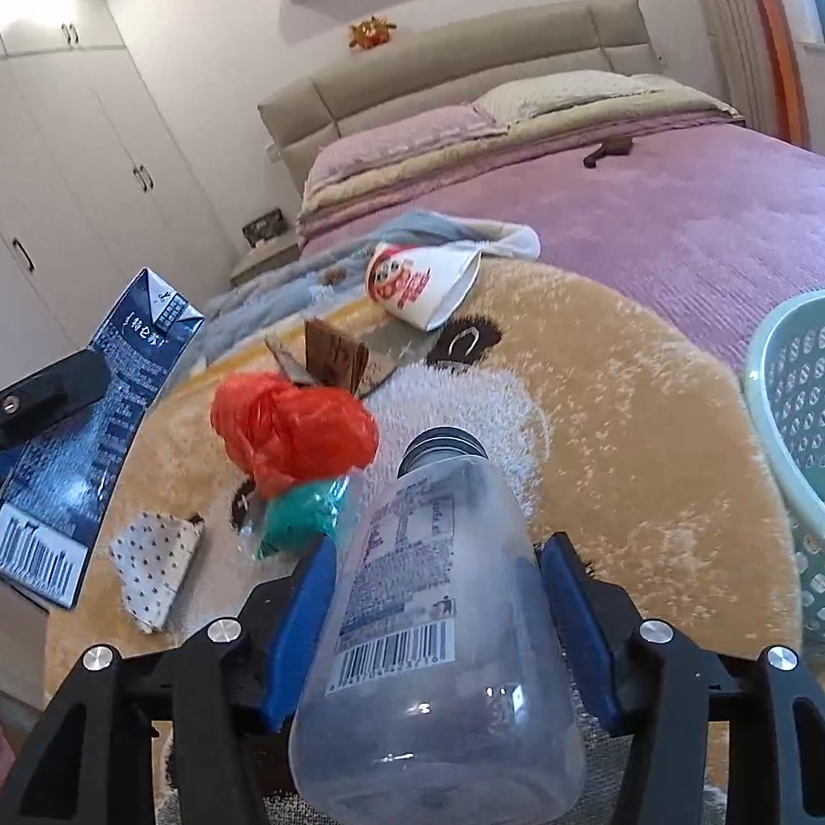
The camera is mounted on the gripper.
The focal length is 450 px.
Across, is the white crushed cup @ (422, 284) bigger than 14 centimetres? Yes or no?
no
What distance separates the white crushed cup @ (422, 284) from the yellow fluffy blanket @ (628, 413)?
roughly 18.1 centimetres
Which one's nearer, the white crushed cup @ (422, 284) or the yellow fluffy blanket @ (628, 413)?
the yellow fluffy blanket
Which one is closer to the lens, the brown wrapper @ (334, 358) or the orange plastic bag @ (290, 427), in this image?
the orange plastic bag
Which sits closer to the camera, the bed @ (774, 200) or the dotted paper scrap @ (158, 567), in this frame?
the dotted paper scrap
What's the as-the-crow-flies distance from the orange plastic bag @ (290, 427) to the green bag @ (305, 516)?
roughly 4.9 centimetres
